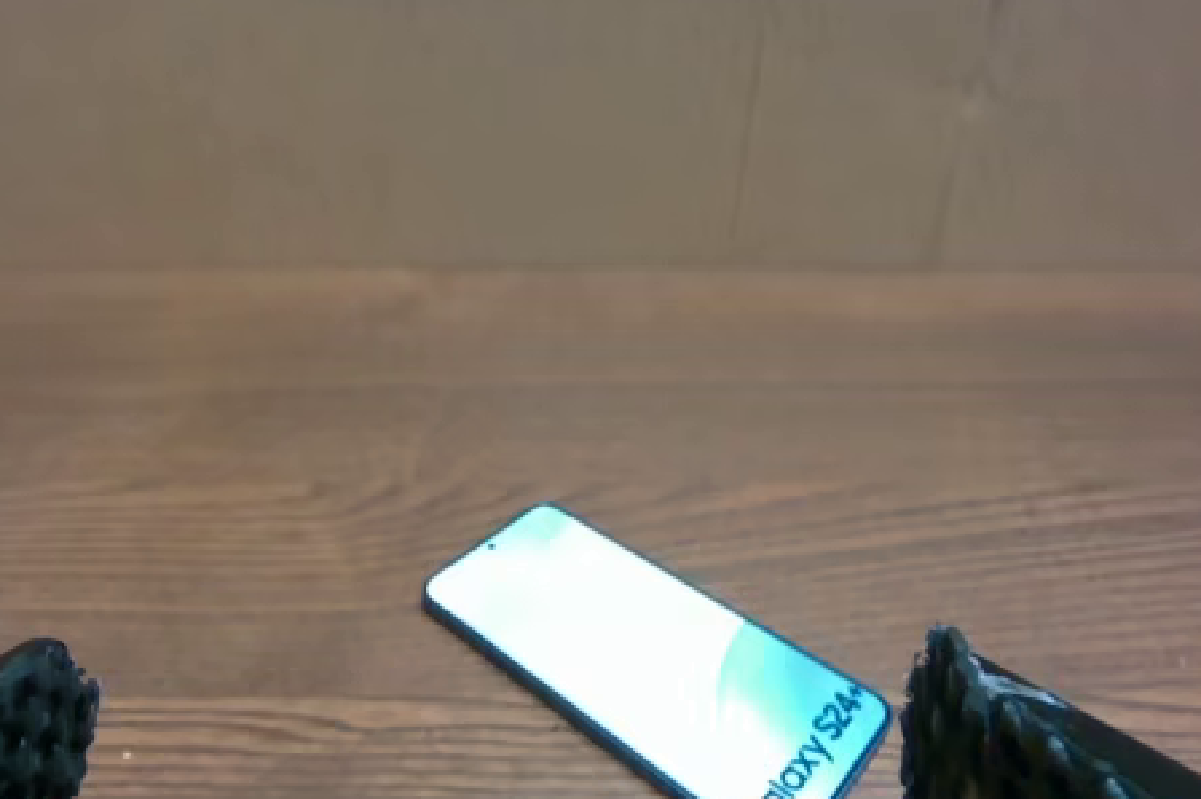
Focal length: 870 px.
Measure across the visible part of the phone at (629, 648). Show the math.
Real size ≈ 15.7 cm
Opposite edges: (480, 545), (843, 796)
Size in pixels = √((843 - 480)² + (796 - 545)²) = 441 px
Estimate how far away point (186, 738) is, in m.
0.287
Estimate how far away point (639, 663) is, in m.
0.303
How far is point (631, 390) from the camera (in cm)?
47.7
